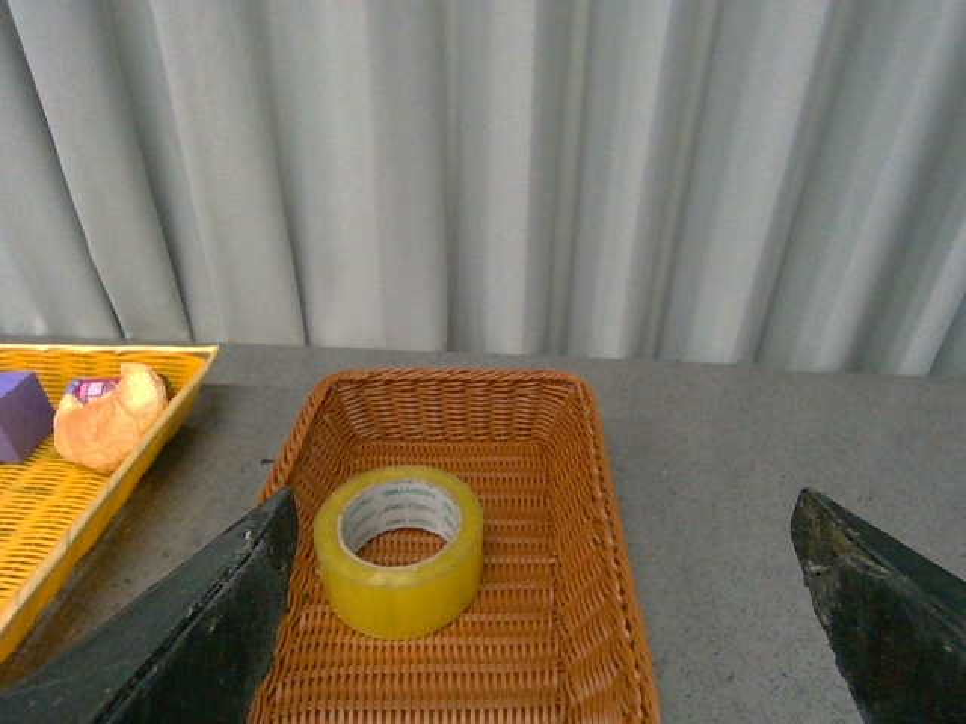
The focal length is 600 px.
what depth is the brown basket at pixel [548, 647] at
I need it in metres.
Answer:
0.376m
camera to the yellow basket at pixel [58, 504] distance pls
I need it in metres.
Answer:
0.491m
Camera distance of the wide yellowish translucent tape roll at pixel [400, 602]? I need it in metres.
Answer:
0.356m
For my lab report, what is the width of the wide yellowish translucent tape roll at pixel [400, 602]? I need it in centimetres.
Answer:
10.3cm
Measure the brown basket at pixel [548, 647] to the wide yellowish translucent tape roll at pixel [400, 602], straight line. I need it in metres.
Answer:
0.099m
